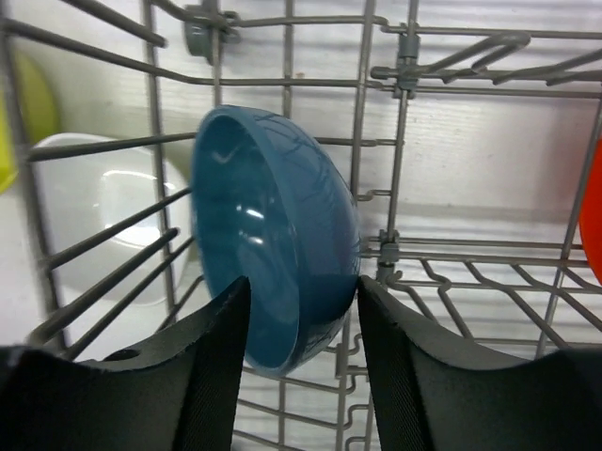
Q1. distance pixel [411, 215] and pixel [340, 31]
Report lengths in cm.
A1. 12 centimeters

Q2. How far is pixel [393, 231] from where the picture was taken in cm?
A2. 23 centimeters

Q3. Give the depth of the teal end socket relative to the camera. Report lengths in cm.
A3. This photo doesn't show any teal end socket.

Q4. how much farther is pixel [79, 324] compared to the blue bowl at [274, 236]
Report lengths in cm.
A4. 9 centimeters

